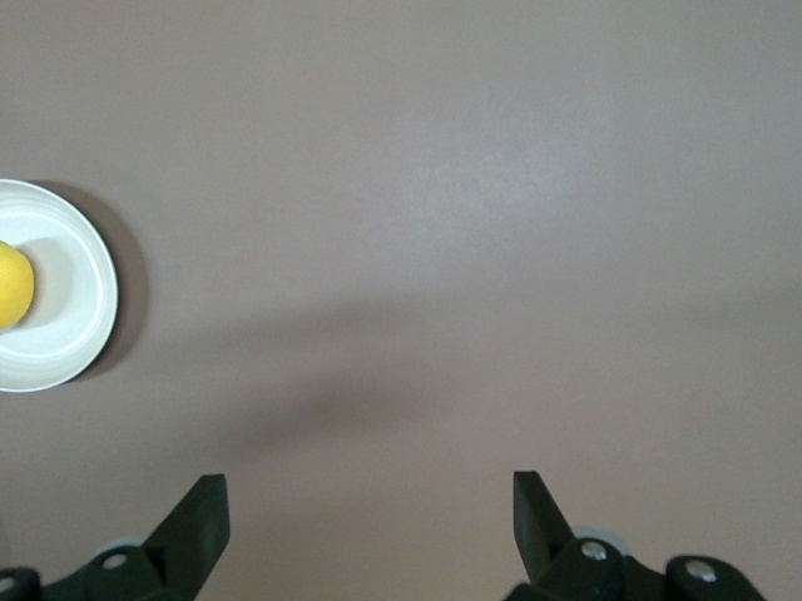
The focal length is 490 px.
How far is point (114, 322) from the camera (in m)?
0.477
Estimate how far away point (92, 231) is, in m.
0.449
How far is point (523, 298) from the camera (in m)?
0.471
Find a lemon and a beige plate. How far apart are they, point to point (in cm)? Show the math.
Lemon: pixel (10, 286), depth ≈ 43.2 cm
Beige plate: pixel (69, 331), depth ≈ 47.0 cm
Gap across the image ≈ 5.1 cm
Depth gap = 47.0 − 43.2 = 3.8 cm
Straight-line distance = √(gap across the image² + depth gap²) = √(5.1² + 3.8²) = 6.4 cm
